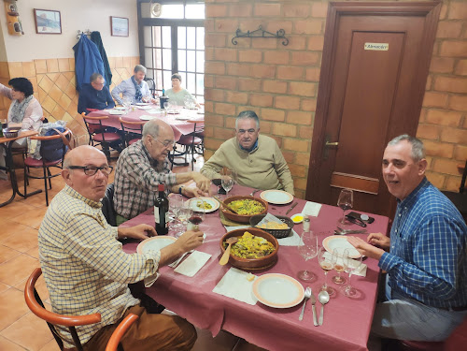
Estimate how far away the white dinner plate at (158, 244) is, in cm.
195.1
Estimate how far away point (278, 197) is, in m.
2.633
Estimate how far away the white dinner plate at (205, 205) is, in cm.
245.5
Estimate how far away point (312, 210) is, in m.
2.467
